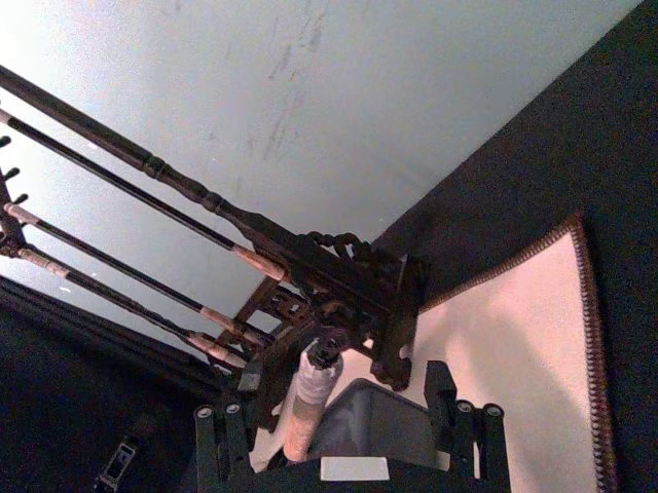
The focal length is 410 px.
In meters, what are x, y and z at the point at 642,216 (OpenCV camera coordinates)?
(0.129, -0.013, 0.164)

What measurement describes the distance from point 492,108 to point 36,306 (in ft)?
3.81

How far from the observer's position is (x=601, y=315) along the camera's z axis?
15.9cm

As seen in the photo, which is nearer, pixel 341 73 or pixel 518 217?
pixel 518 217

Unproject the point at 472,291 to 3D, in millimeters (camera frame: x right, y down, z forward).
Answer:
(88, 27, 243)

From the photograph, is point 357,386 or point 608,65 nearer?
point 357,386

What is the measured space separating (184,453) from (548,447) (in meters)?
1.06

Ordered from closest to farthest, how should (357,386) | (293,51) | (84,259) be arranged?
1. (357,386)
2. (293,51)
3. (84,259)

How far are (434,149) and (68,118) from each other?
285 millimetres

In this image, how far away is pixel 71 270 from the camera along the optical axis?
16.14 inches

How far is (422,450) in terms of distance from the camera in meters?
0.19

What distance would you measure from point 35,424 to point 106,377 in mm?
167

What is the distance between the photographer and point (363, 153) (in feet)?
1.31

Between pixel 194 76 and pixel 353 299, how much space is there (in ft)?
0.90

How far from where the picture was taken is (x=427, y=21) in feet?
0.95

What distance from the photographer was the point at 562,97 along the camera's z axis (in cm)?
26.3

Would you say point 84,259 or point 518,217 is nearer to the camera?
point 518,217

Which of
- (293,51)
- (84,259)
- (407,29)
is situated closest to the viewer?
(407,29)

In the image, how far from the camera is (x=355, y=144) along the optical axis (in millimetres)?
394

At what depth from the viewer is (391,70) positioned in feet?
1.07

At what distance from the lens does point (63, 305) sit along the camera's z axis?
3.449 ft

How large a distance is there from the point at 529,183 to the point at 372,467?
211mm

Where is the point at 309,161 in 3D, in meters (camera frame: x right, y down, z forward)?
(-0.017, -0.091, 0.430)
